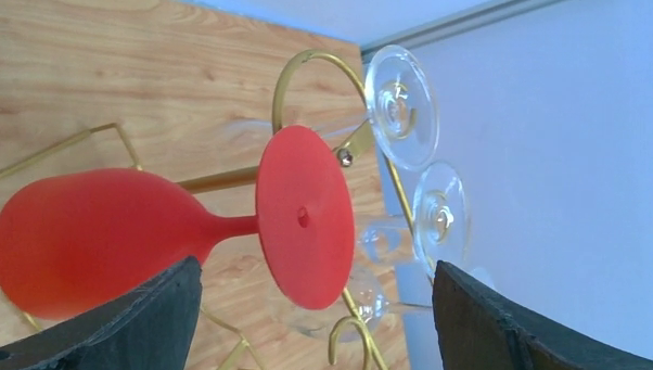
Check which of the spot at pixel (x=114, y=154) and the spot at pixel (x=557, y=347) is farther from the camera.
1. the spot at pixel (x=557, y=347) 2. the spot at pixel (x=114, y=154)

2. the spot at pixel (x=114, y=154)

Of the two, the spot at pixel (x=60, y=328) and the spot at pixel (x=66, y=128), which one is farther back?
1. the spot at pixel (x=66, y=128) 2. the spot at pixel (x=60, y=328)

1. the spot at pixel (x=66, y=128)

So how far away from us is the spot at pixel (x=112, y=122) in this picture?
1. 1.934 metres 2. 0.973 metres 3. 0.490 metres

3. 0.490 metres

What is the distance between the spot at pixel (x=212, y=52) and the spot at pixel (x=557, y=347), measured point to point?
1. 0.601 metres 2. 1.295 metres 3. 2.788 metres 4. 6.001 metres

1. 0.601 metres

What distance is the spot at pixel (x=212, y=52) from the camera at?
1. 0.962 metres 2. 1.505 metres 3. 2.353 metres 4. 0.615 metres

4. 0.615 metres

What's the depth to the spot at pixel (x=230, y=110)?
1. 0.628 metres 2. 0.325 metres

1. 0.628 metres

